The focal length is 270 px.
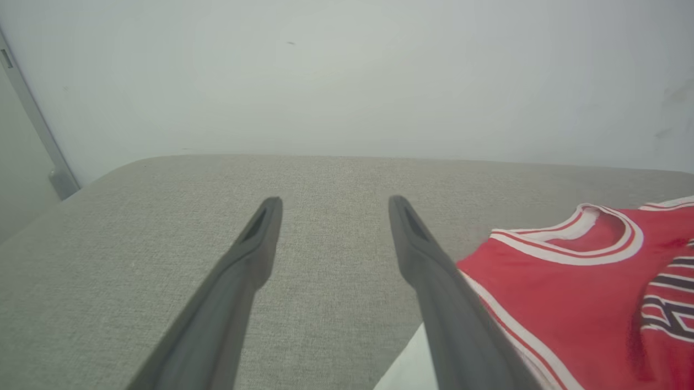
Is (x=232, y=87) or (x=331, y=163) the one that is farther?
(x=232, y=87)

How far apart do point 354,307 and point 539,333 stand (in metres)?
0.153

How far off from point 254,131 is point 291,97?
0.117 metres

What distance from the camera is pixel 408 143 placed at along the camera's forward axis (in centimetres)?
61.3

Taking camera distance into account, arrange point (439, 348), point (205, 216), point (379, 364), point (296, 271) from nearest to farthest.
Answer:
1. point (439, 348)
2. point (379, 364)
3. point (296, 271)
4. point (205, 216)

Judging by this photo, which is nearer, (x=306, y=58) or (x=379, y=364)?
(x=379, y=364)

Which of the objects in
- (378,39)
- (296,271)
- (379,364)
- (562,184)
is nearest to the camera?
(379,364)

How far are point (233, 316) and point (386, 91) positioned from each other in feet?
1.824

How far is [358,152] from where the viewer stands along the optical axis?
62.2cm

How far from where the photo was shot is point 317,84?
547 mm

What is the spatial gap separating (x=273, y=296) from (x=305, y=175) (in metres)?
0.196

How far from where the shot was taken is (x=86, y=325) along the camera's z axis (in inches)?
7.63

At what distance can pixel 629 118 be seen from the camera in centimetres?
57.2

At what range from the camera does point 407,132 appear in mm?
600

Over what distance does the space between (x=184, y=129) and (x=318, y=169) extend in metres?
0.399

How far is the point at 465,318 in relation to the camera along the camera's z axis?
2.43 inches

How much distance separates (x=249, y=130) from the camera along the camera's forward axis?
1.975ft

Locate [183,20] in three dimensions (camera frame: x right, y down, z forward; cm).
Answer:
(-31.0, -33.2, 48.5)

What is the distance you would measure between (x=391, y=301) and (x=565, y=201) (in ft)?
0.938

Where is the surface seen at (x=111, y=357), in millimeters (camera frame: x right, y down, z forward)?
(-161, 112, 177)

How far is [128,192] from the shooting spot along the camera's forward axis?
34.9 centimetres

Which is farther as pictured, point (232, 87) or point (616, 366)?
point (232, 87)

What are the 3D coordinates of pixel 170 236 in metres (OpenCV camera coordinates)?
(-0.181, 0.042, 0.273)
